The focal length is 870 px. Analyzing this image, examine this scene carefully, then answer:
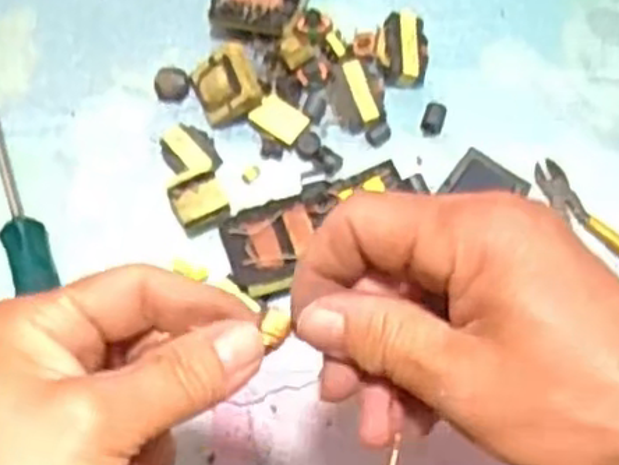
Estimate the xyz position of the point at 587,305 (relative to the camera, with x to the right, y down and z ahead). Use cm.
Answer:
(7.1, 1.9, 22.1)

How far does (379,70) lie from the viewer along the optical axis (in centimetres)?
51.7

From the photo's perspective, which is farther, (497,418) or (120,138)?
(120,138)

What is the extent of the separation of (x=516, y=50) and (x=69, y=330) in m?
0.36

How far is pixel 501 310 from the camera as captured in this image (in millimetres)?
226

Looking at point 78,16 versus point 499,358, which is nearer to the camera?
point 499,358

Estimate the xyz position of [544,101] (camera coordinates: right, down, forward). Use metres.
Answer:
(0.138, -0.077, 0.510)

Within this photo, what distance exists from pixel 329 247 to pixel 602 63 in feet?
1.06

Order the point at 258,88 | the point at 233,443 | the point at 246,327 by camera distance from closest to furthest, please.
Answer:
the point at 246,327, the point at 233,443, the point at 258,88

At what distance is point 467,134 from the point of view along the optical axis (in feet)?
1.65

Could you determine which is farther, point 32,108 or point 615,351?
point 32,108

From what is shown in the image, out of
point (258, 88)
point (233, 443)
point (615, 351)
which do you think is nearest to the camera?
point (615, 351)

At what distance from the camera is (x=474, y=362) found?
0.23 meters

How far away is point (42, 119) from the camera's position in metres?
0.52

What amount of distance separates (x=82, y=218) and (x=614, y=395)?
35.5cm

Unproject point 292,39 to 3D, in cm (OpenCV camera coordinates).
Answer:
(-1.0, -11.2, 51.5)

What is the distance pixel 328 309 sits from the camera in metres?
0.26

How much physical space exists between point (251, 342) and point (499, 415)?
76mm

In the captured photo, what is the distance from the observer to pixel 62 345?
0.825 ft

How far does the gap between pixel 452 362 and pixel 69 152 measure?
0.34 m

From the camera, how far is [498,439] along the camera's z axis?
226 mm

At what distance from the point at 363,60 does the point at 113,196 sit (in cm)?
16.6

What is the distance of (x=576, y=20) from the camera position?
1.733 ft
